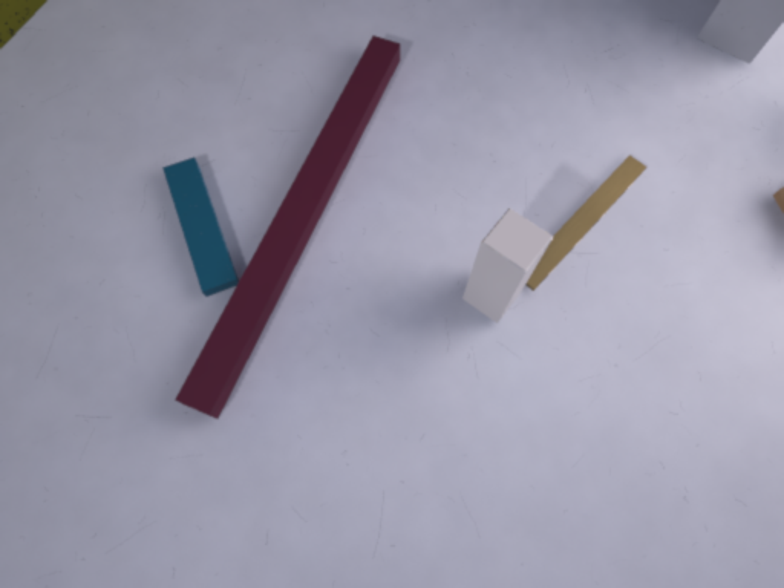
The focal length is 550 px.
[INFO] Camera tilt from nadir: 22 degrees
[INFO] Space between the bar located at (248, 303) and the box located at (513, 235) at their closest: 4 inches
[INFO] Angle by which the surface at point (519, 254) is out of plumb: 89 degrees
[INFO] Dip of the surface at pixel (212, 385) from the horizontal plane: 0 degrees
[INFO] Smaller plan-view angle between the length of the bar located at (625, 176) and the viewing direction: 44 degrees
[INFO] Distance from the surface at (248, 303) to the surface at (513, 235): 6 inches
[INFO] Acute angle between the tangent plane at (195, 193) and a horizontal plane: 0 degrees
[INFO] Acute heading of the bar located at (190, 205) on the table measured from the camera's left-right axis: 67 degrees
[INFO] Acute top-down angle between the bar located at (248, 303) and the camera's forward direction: 22 degrees
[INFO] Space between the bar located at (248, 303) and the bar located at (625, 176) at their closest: 5 inches
